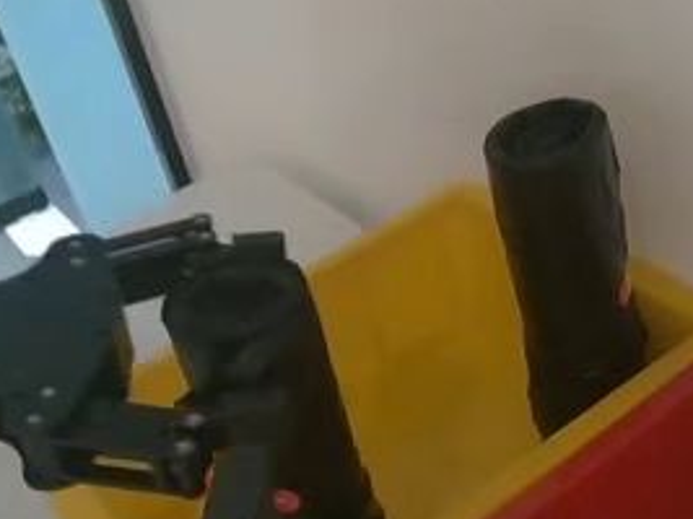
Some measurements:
What depth does the camera see pixel (429, 416) at in cm? Return JSON.

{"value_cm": 49.4}

Less than 100 centimeters between the lens and pixel (310, 35)? Return JSON.

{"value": true}

In this picture, how far from the camera is pixel (364, 354) in cm? Return JSON.

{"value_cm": 51.7}

Need the camera-distance difference: pixel (245, 154) minus pixel (616, 66). I need it in cm. Return JSON.

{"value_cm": 42.9}

Please report the distance between the lens and pixel (434, 434). I need it in cm. Return JSON.

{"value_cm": 48.4}

Find the distance between pixel (364, 354) and pixel (429, 416). I need it in cm. Return JSON.

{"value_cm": 4.8}

